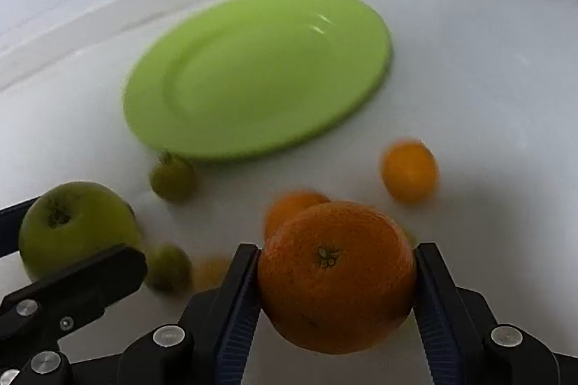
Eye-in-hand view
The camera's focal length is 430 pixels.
Query: With x increasing to the right across the image, is the x-coordinate of the orange located at (336, 270) greater than that of the apple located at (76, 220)?
Result: Yes
Query: A person stands across from the camera looking straight at it. To that person, is the orange located at (336, 270) on the left or right side of the apple?
Result: Left
